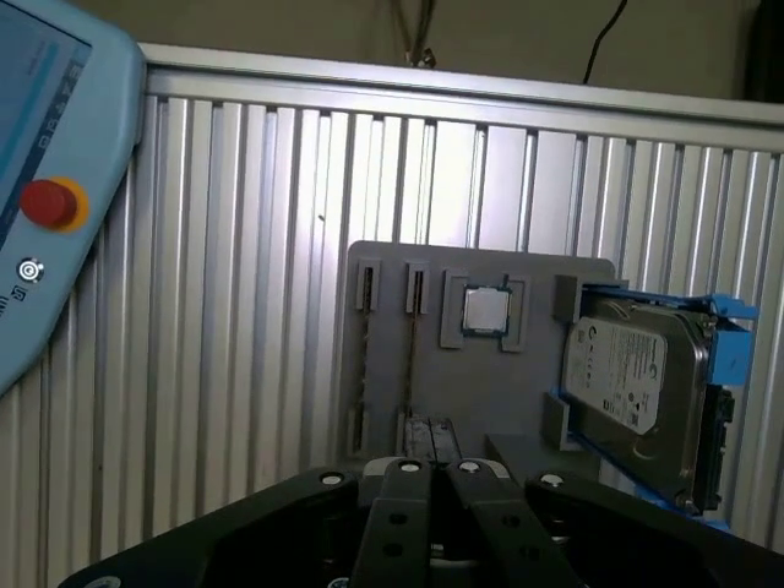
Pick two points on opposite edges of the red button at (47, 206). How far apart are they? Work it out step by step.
Actual size: about 2.9 cm
Edges: (39, 224), (59, 183)
Size in the image = sqrt((59 - 39)^2 + (224 - 183)^2) = 46 px
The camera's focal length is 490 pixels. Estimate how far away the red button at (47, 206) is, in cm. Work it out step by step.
Depth = focal length * actual size / size in the image = 490 * 2.9 / 46 = 30.9 cm
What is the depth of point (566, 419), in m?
0.343
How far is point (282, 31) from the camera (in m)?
1.014
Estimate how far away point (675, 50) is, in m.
1.057
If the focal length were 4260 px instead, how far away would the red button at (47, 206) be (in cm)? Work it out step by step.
Depth = focal length * actual size / size in the image = 4260 * 2.9 / 46 = 268.6 cm
